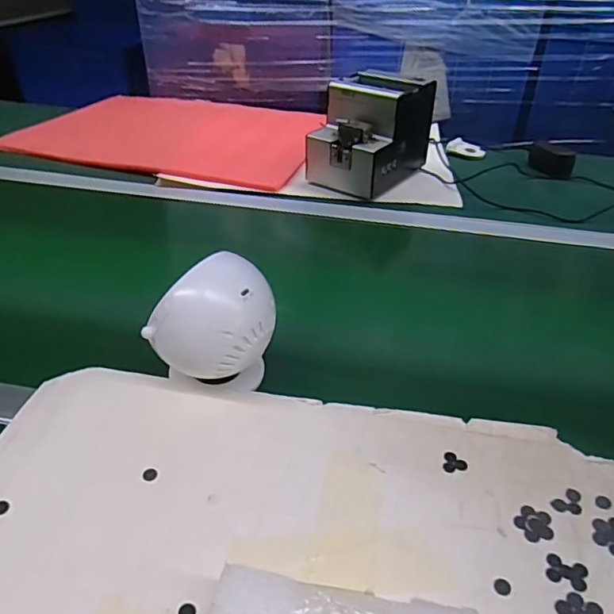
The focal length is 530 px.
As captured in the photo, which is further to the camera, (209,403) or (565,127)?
(565,127)

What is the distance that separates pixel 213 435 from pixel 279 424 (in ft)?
0.180

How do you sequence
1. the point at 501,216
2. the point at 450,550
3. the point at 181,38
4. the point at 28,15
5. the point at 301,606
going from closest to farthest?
1. the point at 301,606
2. the point at 450,550
3. the point at 501,216
4. the point at 181,38
5. the point at 28,15

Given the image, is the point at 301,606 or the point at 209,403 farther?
the point at 209,403

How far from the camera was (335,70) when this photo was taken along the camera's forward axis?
1.119 meters

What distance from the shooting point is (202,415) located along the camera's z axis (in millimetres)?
451

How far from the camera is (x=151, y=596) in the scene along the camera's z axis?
330 mm

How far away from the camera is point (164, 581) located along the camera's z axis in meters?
0.337

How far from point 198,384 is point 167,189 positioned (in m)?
0.478

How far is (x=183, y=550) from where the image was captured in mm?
355

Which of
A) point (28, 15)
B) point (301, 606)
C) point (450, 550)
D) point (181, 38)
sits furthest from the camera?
point (28, 15)

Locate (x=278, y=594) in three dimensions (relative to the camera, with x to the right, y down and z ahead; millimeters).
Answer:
(-16, 161, 298)

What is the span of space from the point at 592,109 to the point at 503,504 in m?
0.980

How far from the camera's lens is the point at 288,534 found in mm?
365

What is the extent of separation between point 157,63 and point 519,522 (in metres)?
1.154

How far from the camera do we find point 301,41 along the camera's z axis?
1104 millimetres

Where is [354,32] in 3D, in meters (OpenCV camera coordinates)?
(0.098, -0.559, 1.081)

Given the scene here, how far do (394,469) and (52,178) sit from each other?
75.7 centimetres

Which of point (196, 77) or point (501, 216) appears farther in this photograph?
point (196, 77)

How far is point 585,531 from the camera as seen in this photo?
375mm

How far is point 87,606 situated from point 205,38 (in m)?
1.094

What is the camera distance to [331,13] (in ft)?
3.488

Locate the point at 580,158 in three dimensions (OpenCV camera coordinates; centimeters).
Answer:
(47.0, -25.6, 91.5)
